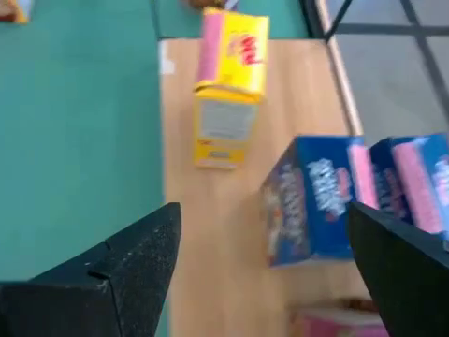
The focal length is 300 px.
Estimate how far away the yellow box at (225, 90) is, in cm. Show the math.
Physical span ≈ 4.5 cm
Edge pixels: (194, 86), (264, 95)
Span in the image = √((264 - 194)² + (95 - 86)²) = 71 px
Distance = focal length × physical span / span in the image = 300 × 4.5 / 71 = 19.0 cm
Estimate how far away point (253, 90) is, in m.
0.190
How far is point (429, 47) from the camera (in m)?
1.690
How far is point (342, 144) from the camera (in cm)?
19.9
